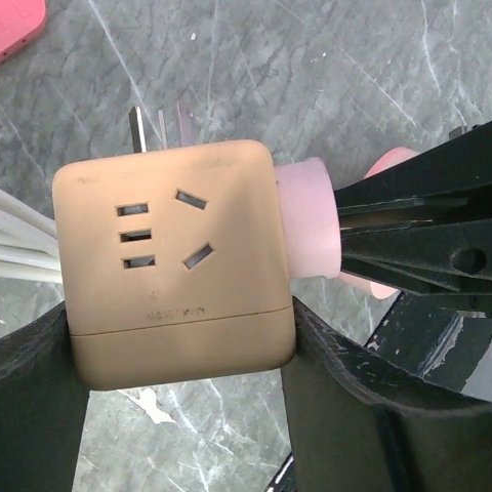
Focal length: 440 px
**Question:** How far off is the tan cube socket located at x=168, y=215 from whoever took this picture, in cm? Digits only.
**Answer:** 10.7

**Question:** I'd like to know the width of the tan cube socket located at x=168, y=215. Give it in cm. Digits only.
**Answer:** 5.4

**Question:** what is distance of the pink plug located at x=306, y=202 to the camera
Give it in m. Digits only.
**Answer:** 0.118

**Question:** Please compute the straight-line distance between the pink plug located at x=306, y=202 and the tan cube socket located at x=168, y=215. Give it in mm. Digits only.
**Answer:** 38

